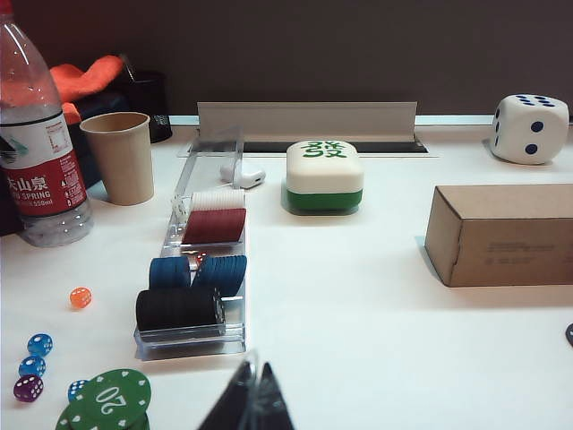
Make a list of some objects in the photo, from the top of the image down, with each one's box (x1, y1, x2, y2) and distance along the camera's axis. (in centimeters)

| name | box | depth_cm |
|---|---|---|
| plastic water bottle | [0, 0, 93, 246] | 36.8 |
| large white die | [490, 94, 569, 164] | 55.7 |
| brown paper cup | [80, 112, 154, 205] | 44.0 |
| clear plastic chip tray | [134, 128, 248, 361] | 55.4 |
| brown cardboard box | [425, 184, 573, 287] | 32.8 |
| blue poker chip | [221, 255, 247, 297] | 30.9 |
| blue poker chip | [191, 256, 218, 297] | 30.3 |
| blue poker chip | [214, 256, 231, 290] | 30.9 |
| small orange die | [70, 287, 91, 308] | 33.0 |
| small blue die | [28, 333, 53, 357] | 28.4 |
| small blue die | [19, 355, 46, 377] | 27.0 |
| green poker chip | [66, 369, 151, 430] | 19.9 |
| small blue die | [67, 380, 89, 402] | 25.4 |

